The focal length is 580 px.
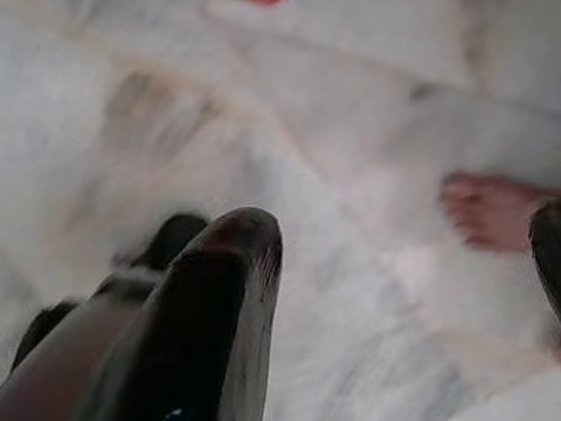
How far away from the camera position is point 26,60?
59.6 cm

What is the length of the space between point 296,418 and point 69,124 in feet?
1.314

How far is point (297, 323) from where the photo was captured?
2.100 feet

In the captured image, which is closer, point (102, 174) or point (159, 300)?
point (159, 300)

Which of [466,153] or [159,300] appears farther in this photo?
[466,153]

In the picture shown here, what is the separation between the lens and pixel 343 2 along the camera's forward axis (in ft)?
1.988

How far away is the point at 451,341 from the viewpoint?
0.653 metres

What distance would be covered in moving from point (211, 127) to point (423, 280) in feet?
0.944

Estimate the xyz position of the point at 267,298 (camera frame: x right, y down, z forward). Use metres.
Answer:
(-0.002, 0.014, 0.093)

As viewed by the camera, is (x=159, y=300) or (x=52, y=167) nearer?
(x=159, y=300)

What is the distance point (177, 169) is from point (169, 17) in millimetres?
157

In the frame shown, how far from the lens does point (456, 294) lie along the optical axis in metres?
0.647

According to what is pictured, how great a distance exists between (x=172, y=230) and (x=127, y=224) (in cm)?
5.0

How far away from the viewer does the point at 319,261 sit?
63.4cm

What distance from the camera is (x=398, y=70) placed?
61.8 centimetres

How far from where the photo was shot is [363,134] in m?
0.622

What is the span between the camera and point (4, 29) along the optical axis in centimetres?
59.1

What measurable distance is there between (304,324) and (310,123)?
8.69 inches

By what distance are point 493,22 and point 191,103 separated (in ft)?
1.164

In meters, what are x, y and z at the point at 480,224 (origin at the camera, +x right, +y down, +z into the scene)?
(0.222, 0.016, 0.627)

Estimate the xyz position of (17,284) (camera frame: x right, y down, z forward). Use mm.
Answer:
(-271, 77, 618)
